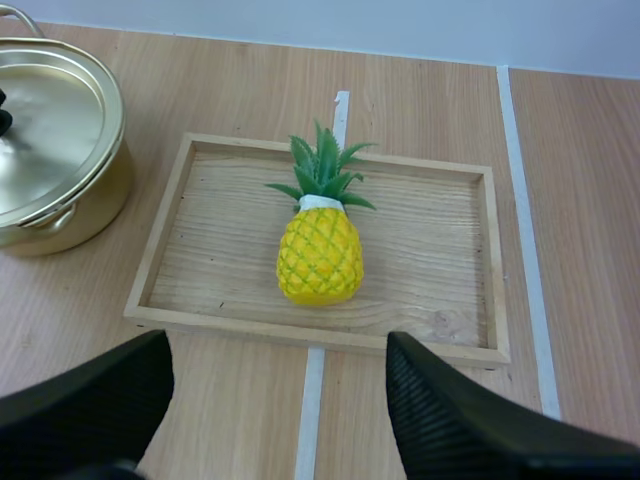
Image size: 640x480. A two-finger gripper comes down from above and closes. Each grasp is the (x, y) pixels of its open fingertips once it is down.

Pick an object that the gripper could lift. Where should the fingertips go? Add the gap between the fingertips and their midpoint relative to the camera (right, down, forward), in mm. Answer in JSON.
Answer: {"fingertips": [[272, 224], [388, 212]], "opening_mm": 86, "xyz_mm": [6, -18, 285]}

